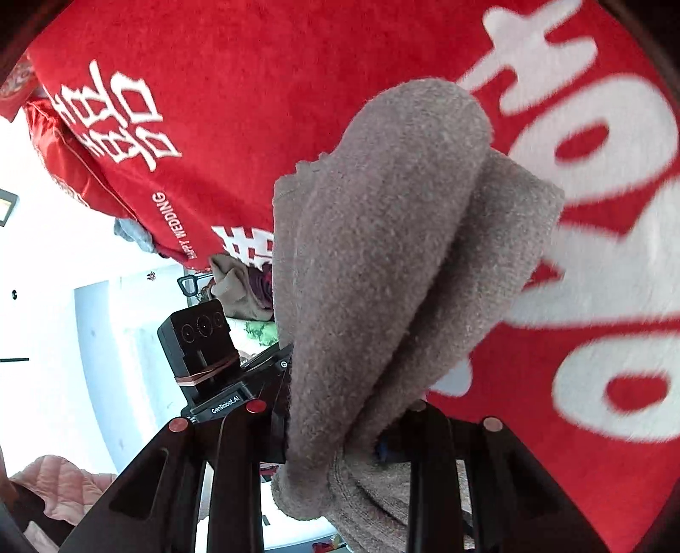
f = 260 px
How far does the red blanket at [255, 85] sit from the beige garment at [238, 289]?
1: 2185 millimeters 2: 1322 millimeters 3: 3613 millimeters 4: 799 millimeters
4
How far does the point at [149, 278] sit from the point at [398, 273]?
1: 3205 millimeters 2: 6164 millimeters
1
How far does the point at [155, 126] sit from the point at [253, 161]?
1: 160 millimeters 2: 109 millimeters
1
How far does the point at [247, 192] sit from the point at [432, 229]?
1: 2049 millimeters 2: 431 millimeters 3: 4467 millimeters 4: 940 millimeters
2
